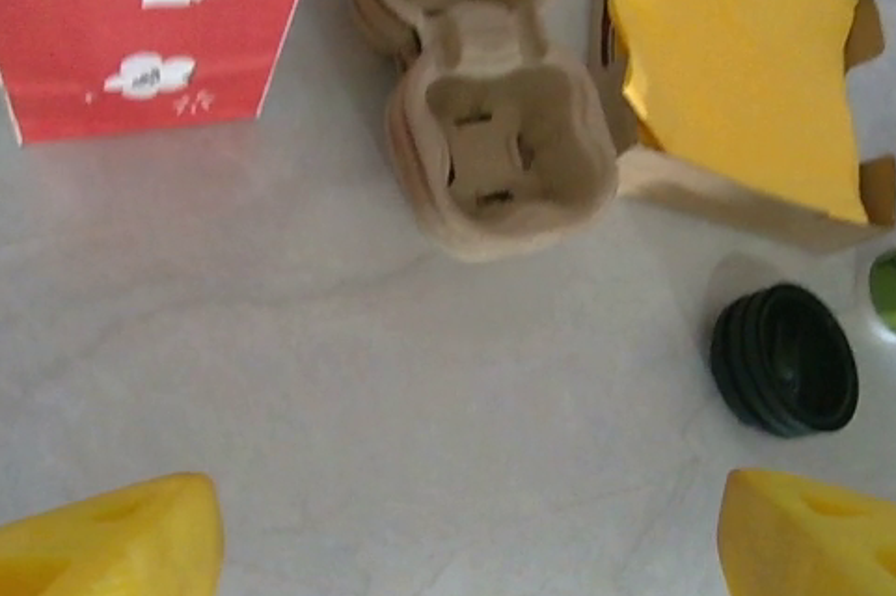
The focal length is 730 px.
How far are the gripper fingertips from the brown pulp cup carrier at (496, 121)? Estimated at 32.3 cm.
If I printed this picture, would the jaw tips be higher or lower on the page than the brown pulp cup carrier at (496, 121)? The jaw tips are lower in the picture.
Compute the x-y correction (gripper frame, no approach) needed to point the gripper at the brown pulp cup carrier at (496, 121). Shift 1.9 cm right and 4.8 cm down.
